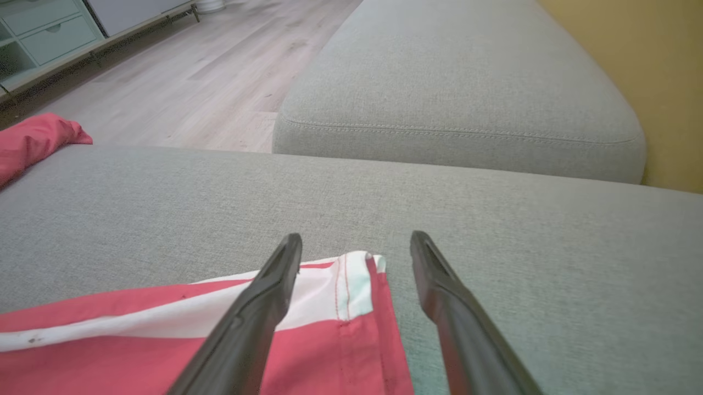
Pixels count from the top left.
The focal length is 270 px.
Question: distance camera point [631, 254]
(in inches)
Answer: Approximately 7 in.

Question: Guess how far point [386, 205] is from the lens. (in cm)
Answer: Approximately 22 cm.

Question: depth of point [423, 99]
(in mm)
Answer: Approximately 380 mm.

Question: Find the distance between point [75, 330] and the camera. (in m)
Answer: Approximately 0.13 m.

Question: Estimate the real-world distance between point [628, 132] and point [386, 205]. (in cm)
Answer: Approximately 36 cm.

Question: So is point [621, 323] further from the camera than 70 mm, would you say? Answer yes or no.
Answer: Yes.

